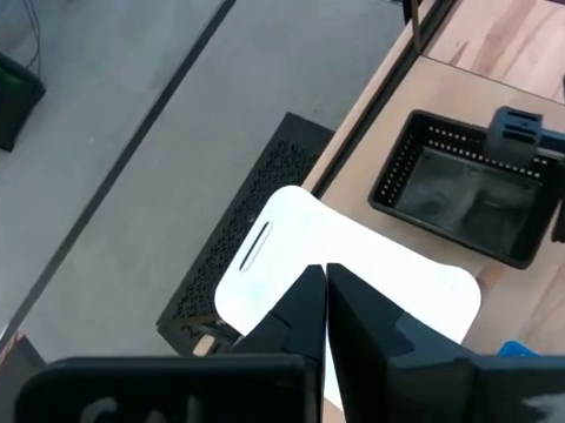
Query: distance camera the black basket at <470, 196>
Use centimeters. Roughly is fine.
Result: 41 centimeters
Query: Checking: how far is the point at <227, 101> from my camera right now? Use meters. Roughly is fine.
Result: 1.76 meters
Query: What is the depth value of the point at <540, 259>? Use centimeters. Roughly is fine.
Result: 41 centimeters
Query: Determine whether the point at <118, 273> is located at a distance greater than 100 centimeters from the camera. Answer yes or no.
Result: Yes
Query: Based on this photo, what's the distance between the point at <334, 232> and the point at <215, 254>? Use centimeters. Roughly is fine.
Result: 58 centimeters
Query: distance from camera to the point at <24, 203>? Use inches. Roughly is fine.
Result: 83 inches
